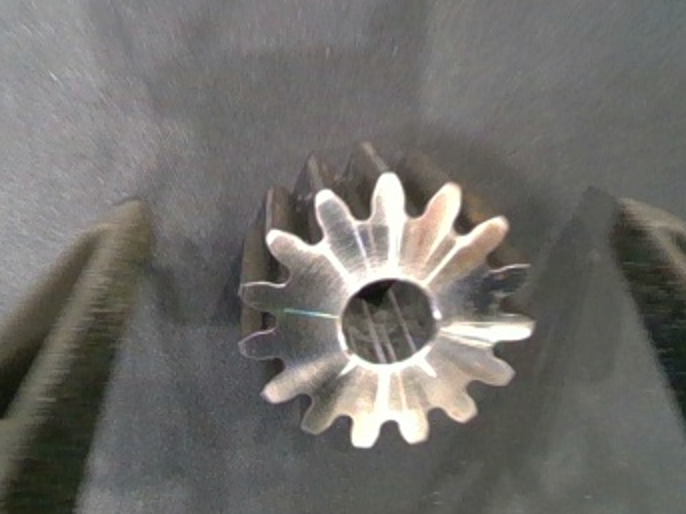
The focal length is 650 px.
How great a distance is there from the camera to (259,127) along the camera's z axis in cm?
12.5

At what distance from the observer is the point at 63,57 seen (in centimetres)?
11.7

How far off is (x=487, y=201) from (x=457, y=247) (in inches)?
1.53

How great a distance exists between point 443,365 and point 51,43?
0.296 ft

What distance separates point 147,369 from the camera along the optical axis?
140 millimetres

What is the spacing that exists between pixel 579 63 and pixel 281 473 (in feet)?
0.36

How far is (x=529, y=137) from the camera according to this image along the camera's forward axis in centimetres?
13.2

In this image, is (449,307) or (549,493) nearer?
(449,307)

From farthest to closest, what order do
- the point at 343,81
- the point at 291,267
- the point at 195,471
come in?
the point at 195,471 → the point at 343,81 → the point at 291,267

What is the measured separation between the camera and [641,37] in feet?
0.42

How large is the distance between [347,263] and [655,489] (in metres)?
0.12

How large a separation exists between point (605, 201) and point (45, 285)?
110 millimetres

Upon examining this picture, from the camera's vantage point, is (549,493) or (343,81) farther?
(549,493)

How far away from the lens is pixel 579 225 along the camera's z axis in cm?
14.0

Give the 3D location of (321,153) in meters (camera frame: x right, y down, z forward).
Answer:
(-0.005, -0.021, 0.128)

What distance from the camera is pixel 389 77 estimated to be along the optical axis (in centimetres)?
12.5

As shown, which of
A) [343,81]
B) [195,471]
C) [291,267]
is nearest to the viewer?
[291,267]

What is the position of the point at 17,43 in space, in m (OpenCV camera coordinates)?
(-0.059, -0.039, 0.115)

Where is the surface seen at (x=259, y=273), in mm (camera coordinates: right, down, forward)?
(-13, 3, 103)

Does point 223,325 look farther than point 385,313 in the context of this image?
Yes

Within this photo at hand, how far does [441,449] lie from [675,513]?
0.223 ft

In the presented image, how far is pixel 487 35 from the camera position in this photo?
12.4cm

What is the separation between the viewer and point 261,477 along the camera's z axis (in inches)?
6.06
